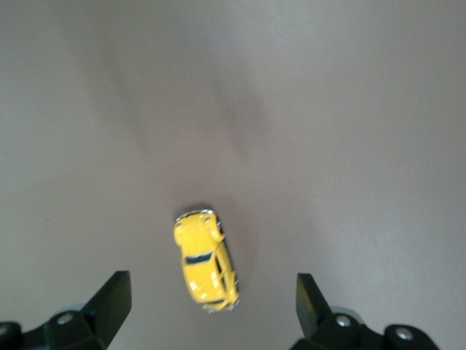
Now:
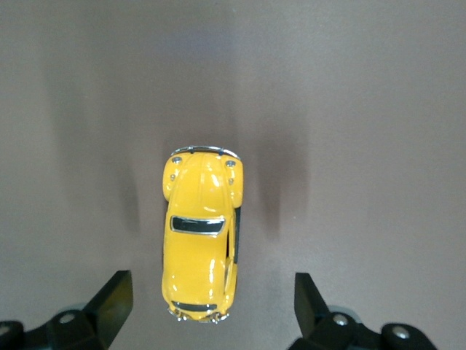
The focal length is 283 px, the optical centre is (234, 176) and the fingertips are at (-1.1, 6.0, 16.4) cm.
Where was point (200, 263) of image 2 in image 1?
[206, 279]
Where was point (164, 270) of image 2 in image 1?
[188, 287]
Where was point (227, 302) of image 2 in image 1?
[232, 295]
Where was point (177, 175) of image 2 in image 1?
[181, 233]
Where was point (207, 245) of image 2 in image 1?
[206, 268]
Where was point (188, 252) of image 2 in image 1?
[198, 274]
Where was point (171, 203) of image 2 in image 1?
[182, 250]
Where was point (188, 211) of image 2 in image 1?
[191, 252]
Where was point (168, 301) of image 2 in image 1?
[197, 304]
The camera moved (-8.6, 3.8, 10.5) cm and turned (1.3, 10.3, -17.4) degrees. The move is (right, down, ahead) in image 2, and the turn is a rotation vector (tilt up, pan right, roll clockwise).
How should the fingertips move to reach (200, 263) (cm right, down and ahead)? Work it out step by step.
Match in image 1: (206, 279)
Lens distortion: small
Corrected for the turn = (206, 279) rotated by (-1.3, -10.3, 17.4) degrees = (121, 269)
Disparity in x = 121 - 200 = -79 px
Pixels from centre = 121 - 234 = -113 px
Depth = (focal length * move right - pixels from centre * move ahead) / disparity = (283 * (-8.6) - (-113) * 10.5) / (-79) = (-2433.8 - (-1186.5)) / (-79) = -1247.3 / (-79) = 15.8 cm
Right of the camera = (x - centre x) * depth / focal length = (200 - 234) * 15.8 / 283 = -1.9 cm
Down from the camera = (y - centre y) * depth / focal length = (263 - 176) * 15.8 / 283 = 4.9 cm
From the fingertips = (right, down, depth) - fingertips = (-1.9, 4.9, 15.8) - (-1.1, 6.0, 16.4) = (-0.8, -1.1, -0.6) cm
Would closing now pinch that exact spot? maybe
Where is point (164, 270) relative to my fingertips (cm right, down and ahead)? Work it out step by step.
Match in image 1: (188, 287)
Lens distortion: small
Corrected for the turn = (188, 287) rotated by (-1.3, -10.3, 17.4) degrees = (99, 273)
Disparity in x = 99 - 164 = -65 px
Pixels from centre = 99 - 234 = -135 px
Depth = (focal length * move right - pixels from centre * move ahead) / disparity = (283 * (-8.6) - (-135) * 10.5) / (-65) = (-2433.8 - (-1417.5)) / (-65) = -1016.3 / (-65) = 15.6 cm
Right of the camera = (x - centre x) * depth / focal length = (164 - 234) * 15.6 / 283 = -3.9 cm
Down from the camera = (y - centre y) * depth / focal length = (270 - 176) * 15.6 / 283 = 5.2 cm
From the fingertips = (right, down, depth) - fingertips = (-3.9, 5.2, 15.6) - (-1.1, 6.0, 16.4) = (-2.8, -0.8, -0.8) cm
Would closing now pinch that exact spot? maybe
